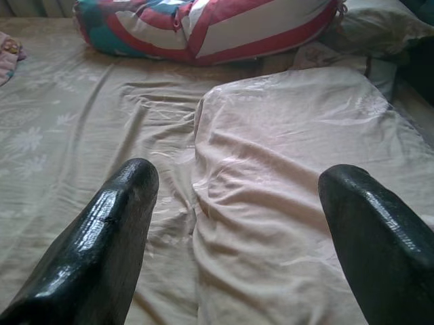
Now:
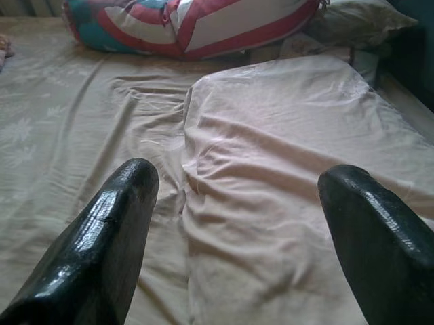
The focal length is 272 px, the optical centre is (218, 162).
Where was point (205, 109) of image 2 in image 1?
[216, 124]
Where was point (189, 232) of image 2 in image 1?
[199, 260]
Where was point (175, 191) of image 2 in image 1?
[185, 211]
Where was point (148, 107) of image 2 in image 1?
[158, 117]
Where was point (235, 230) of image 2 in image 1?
[248, 265]
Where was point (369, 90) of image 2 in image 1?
[388, 108]
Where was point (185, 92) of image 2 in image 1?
[196, 101]
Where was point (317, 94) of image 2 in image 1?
[333, 111]
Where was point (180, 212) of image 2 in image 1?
[190, 234]
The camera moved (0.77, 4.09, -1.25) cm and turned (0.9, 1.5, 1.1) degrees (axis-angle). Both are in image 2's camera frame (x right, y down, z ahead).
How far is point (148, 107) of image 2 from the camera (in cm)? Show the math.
In image 1: (158, 117)
Lens distortion: small
Without the rotation = (158, 117) rotated by (-0.9, -1.5, -1.1) degrees = (150, 122)
Disparity in y = 122 - 107 = 15 px
Pixels from centre = 122 - 162 = -40 px
Depth = (focal length * move down - pixels from centre * move ahead) / disparity = (272 * 4.09 - (-40) * (-1.25)) / 15 = (1112.48 - 50) / 15 = 1062.48 / 15 = 70.8 cm
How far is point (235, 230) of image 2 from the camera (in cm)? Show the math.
In image 1: (248, 265)
Lens distortion: small
Without the rotation = (248, 265) rotated by (-0.9, -1.5, -1.1) degrees = (243, 269)
Disparity in y = 269 - 230 = 39 px
Pixels from centre = 269 - 162 = 107 px
Depth = (focal length * move down - pixels from centre * move ahead) / disparity = (272 * 4.09 - 107 * (-1.25)) / 39 = (1112.48 - (-133.75)) / 39 = 1246.23 / 39 = 32.0 cm
